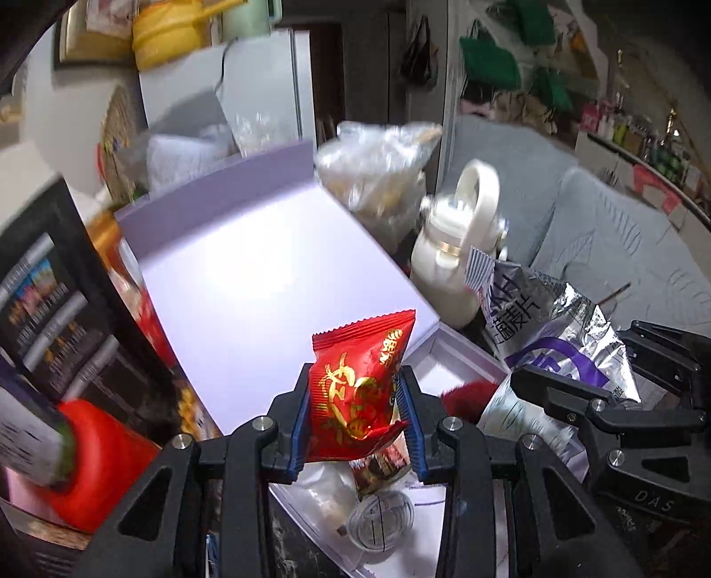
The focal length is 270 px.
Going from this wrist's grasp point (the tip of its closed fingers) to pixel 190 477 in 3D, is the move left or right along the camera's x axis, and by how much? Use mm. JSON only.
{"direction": "left", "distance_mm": 43}

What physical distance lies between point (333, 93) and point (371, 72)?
70.3 cm

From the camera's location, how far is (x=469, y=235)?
8.89 inches

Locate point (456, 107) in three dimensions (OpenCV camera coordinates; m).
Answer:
(0.664, -1.253, 1.355)

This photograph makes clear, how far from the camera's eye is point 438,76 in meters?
1.346

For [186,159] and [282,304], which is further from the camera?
[186,159]

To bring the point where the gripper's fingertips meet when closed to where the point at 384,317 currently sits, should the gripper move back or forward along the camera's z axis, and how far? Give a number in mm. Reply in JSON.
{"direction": "back", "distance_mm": 19}

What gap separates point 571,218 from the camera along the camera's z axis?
1.204 feet

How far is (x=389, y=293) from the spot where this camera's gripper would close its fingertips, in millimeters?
143

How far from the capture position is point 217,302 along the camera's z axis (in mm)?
214

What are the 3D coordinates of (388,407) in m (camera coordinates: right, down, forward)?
(0.013, 0.040, 0.097)

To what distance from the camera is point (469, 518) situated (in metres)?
0.042

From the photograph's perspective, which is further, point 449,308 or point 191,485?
point 449,308

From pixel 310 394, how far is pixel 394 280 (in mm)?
193

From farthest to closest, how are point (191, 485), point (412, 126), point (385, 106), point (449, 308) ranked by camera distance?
point (385, 106) > point (412, 126) > point (449, 308) > point (191, 485)

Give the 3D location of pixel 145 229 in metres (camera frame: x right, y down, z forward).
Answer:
(-0.194, -0.066, 0.192)

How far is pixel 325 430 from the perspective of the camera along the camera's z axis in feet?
0.295

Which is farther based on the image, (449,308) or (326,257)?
(449,308)

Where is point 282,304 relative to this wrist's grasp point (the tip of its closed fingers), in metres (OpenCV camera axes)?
(-0.062, -0.031, 0.099)

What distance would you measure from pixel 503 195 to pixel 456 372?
0.594 m

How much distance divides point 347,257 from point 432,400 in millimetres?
197

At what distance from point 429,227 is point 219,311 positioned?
21.3 centimetres

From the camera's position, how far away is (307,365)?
0.355 ft

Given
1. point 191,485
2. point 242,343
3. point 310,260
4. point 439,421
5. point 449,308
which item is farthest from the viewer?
point 449,308

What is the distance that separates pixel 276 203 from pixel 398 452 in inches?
10.50

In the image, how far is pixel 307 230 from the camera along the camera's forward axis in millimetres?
268

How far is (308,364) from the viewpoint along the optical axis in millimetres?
109
